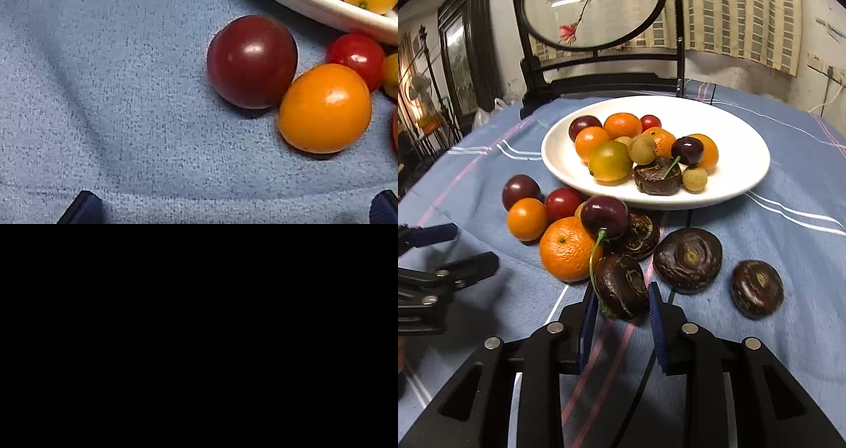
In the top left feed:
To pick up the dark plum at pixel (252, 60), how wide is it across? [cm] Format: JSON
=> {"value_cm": 3.6}
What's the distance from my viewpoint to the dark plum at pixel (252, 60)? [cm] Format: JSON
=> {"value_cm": 13.4}
